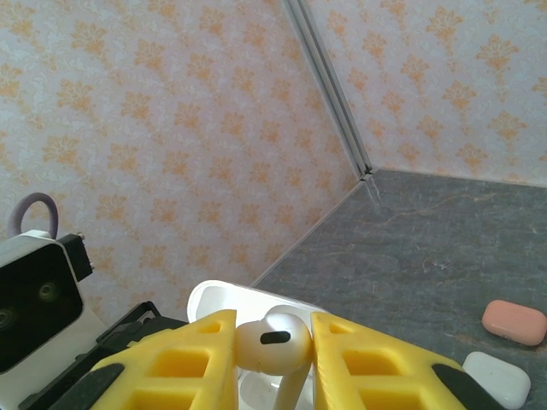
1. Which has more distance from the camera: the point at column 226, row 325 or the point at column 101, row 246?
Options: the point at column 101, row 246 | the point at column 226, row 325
the point at column 101, row 246
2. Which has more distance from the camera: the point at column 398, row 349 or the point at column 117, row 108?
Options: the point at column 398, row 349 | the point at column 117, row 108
the point at column 117, row 108
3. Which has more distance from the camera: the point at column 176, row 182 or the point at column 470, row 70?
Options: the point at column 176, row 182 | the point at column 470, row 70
the point at column 176, row 182
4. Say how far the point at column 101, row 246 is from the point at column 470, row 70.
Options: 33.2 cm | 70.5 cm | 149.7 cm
70.5 cm
